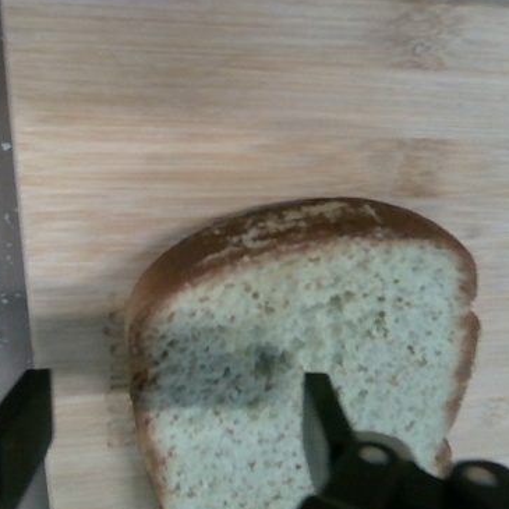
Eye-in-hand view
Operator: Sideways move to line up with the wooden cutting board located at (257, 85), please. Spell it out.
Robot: Right by twenty millimetres.
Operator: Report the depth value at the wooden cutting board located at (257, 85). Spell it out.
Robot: One hundred thirty-two millimetres.
